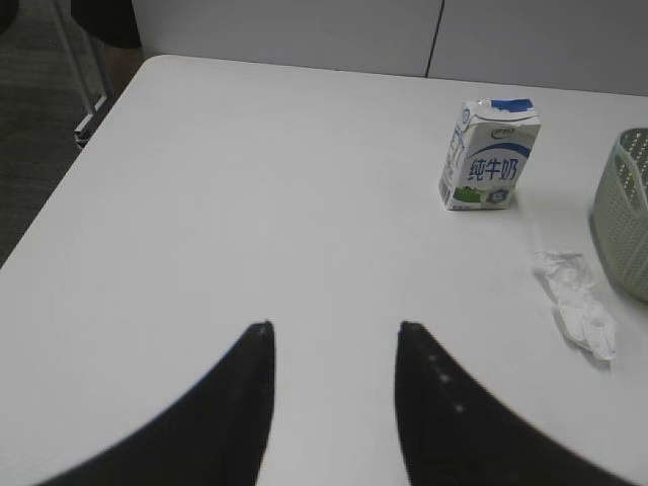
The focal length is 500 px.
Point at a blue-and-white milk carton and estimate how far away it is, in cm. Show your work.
Pixel: (488, 154)
Endpoints: (469, 210), (506, 100)
Size in pixels = √((506 - 469)² + (210 - 100)²) = 116 px
Physical size ≈ 11.5 cm
Depth = focal length × physical size / size in pixels = 500 × 11.5 / 116 = 49.6 cm
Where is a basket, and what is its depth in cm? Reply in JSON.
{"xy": [625, 223], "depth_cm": 42.5}
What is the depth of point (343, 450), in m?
0.346
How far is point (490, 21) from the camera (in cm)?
65.0
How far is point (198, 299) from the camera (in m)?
0.426
